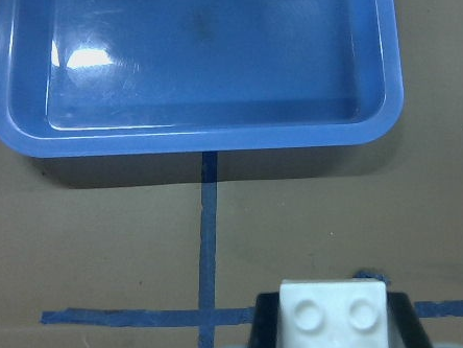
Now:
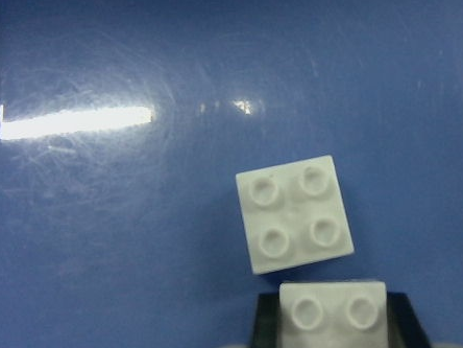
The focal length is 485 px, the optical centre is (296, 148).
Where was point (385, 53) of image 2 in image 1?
out of view
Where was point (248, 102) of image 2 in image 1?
out of view
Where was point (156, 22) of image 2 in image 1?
out of view
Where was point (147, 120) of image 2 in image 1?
out of view
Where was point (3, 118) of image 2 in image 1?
out of view
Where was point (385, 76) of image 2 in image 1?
out of view
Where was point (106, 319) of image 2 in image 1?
out of view
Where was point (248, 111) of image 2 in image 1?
out of view
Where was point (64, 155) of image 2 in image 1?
out of view
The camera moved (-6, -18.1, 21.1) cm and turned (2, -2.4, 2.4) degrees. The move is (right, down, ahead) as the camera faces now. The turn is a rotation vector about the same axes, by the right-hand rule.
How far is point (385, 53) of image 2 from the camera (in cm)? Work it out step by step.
Same point in image 1: out of view, so can't triangulate
Depth by eye ≈ 19.1 cm
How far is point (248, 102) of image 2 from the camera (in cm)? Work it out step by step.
Same point in image 1: out of view, so can't triangulate
Depth by eye ≈ 18.4 cm
